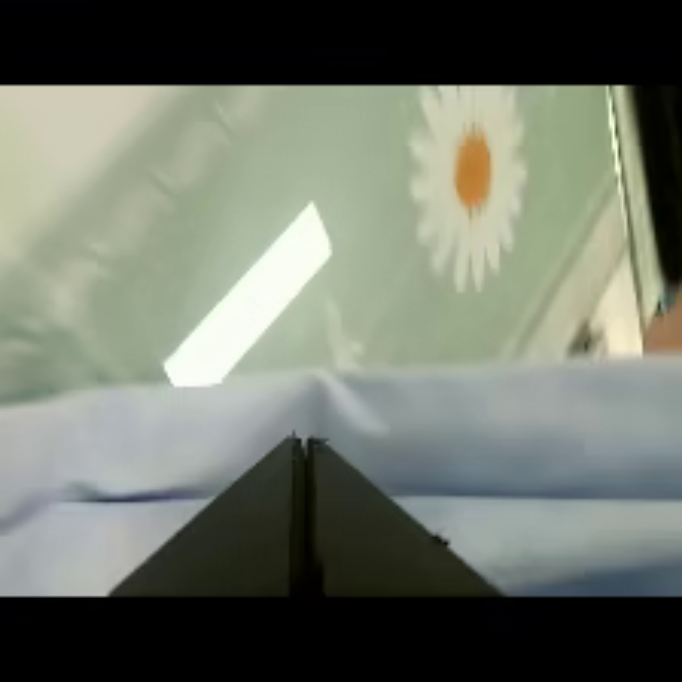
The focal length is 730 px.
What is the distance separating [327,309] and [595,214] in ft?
0.952

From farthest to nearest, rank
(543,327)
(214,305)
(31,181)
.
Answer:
(543,327), (214,305), (31,181)

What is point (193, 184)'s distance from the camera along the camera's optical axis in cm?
25.8

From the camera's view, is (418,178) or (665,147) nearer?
(418,178)

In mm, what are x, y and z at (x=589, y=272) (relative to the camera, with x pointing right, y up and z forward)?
(198, 59, 533)

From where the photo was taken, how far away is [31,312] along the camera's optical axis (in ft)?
0.733

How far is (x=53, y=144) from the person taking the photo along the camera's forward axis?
0.217 metres

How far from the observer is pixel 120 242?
0.241m

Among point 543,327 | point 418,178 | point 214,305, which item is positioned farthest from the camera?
point 543,327

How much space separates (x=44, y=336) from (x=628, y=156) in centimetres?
48.3

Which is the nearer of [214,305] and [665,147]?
[214,305]

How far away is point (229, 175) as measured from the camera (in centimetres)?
27.0

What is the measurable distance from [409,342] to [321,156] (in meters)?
0.114

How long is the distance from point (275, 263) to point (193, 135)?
6.3 centimetres

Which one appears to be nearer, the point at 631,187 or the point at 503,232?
the point at 503,232

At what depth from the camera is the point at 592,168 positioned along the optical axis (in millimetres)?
506

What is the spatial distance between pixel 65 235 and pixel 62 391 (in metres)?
0.050

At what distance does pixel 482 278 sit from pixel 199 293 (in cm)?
20.5

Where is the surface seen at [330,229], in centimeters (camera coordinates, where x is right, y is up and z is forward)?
(0.5, 5.3, 31.7)

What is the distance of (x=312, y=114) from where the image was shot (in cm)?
29.6

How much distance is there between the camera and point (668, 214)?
0.634 metres

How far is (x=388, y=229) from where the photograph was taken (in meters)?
0.347

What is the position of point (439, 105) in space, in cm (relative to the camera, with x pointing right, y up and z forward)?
(6.0, 12.3, 36.1)
